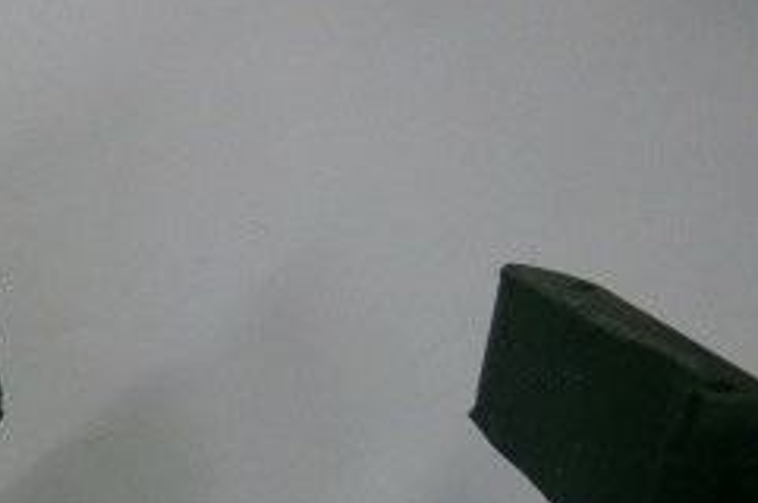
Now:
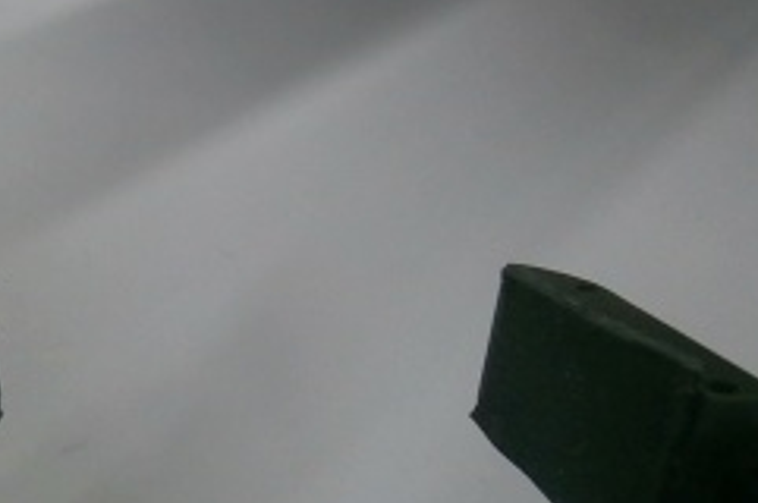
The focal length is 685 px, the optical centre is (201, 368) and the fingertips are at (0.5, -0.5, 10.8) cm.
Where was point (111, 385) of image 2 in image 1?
[131, 372]
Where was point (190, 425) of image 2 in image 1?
[214, 416]
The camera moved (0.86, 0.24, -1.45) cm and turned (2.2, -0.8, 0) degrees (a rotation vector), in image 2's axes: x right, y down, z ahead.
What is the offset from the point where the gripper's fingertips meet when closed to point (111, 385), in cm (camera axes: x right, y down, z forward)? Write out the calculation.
Match in image 1: (131, 372)
Lens distortion: small
Without the rotation = (131, 372) rotated by (-2.2, 0.8, 0) degrees = (141, 398)
Disparity in x = 141 - 111 = 30 px
Pixels from centre = 141 - 201 = -60 px
Depth = (focal length × move right - pixels from centre × move ahead) / disparity = (685 × 0.86 - (-60) × (-1.45)) / 30 = (589.1 - 87) / 30 = 502.1 / 30 = 16.7 cm
Right of the camera = (x - centre x) × depth / focal length = (111 - 201) × 16.7 / 685 = -2.2 cm
Down from the camera = (y - centre y) × depth / focal length = (385 - 368) × 16.7 / 685 = 0.4 cm
Offset = (right, down, depth) - fingertips = (-2.2, 0.4, 16.7) - (0.5, -0.5, 10.8) = (-2.7, 0.9, 5.9) cm
Is that point where the fingertips would close? no
